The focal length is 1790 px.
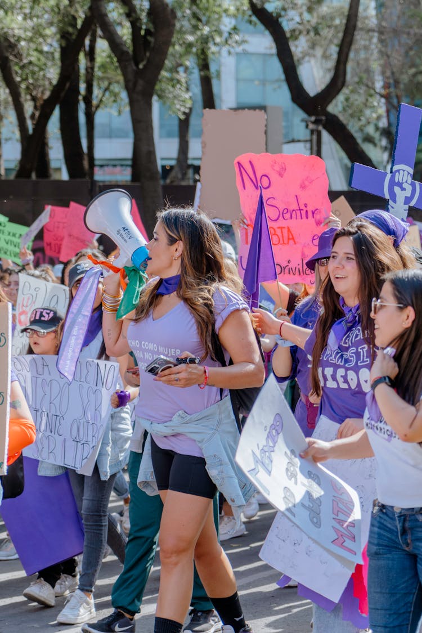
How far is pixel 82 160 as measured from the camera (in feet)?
116

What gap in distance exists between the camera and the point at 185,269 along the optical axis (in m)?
7.25

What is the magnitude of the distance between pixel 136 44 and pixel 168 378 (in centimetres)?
2176

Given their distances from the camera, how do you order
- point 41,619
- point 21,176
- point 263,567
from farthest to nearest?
1. point 21,176
2. point 263,567
3. point 41,619

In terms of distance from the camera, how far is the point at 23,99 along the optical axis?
44719mm

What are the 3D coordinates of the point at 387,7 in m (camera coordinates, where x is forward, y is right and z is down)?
(41.94, 4.15, -7.25)

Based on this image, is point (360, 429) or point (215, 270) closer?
point (360, 429)

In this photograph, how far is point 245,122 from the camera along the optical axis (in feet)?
44.4

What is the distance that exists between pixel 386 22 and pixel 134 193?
16.5 meters

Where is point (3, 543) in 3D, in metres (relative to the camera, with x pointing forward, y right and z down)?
(11.83, -1.38, 1.50)

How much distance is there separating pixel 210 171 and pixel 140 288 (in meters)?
5.38

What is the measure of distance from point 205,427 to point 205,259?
0.76 metres

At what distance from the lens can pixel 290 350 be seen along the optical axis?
802 centimetres

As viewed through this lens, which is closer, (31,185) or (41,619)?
(41,619)

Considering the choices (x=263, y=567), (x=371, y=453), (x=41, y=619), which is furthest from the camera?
(x=263, y=567)

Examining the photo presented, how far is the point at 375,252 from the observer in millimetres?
6508

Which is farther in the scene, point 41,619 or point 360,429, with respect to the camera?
point 41,619

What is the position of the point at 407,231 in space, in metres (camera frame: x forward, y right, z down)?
(7.11, 0.78, -0.34)

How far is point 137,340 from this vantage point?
7.19 metres

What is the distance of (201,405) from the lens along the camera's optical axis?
708 cm

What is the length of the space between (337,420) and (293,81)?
2313 cm

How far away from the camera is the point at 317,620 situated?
6633 mm

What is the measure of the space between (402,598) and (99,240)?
19626 millimetres
